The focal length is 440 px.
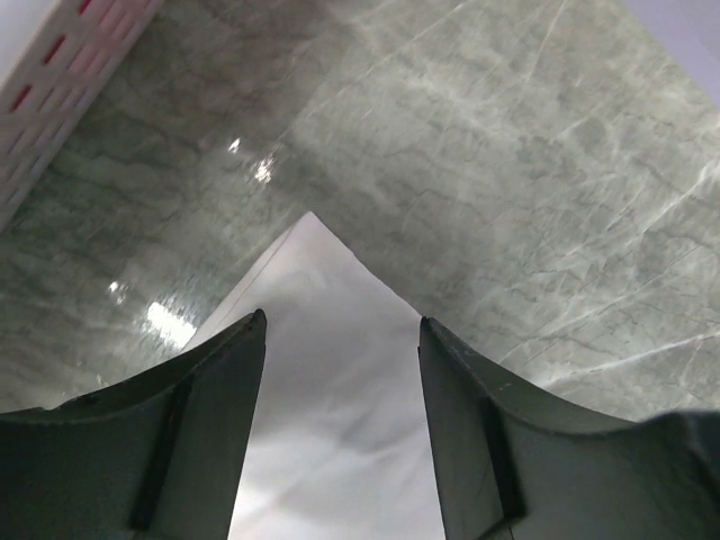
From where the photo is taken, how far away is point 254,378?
0.14 m

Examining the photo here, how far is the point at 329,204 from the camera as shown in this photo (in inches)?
5.88

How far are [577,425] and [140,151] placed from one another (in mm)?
141

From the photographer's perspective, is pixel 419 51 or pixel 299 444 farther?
pixel 299 444

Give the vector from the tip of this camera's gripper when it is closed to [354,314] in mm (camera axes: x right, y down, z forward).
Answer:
(5, -3, 9)

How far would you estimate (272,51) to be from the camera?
0.14 metres

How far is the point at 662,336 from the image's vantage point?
0.567ft

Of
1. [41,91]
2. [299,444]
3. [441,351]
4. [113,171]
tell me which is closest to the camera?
[41,91]

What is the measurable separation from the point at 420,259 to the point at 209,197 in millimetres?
75

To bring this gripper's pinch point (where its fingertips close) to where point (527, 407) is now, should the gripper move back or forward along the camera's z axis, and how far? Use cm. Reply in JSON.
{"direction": "back", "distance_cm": 7.4}

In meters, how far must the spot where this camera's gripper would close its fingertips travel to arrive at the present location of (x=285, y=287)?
0.02

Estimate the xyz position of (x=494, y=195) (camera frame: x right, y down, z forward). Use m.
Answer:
(0.048, -0.027, 0.155)

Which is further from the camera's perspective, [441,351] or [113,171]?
[113,171]

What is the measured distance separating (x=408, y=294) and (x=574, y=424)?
0.10 meters

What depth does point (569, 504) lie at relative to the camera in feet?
0.17

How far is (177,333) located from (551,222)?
13.9 centimetres

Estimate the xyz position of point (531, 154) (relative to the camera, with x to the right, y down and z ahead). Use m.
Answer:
(0.060, -0.041, 0.153)

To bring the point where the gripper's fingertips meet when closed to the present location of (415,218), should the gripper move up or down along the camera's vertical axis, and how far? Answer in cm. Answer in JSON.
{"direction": "up", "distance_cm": 3.6}

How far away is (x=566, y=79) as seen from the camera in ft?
0.49

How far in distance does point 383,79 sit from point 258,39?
0.04m

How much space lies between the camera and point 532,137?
0.498ft

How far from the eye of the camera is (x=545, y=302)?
165mm

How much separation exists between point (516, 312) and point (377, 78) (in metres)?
0.10

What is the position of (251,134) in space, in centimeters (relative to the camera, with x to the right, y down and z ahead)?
(-3.5, -4.5, 14.2)

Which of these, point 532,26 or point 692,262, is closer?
point 532,26

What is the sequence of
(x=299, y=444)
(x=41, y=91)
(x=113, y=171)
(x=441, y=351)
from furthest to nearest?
(x=299, y=444) > (x=113, y=171) > (x=441, y=351) > (x=41, y=91)

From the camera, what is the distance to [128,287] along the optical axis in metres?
0.15
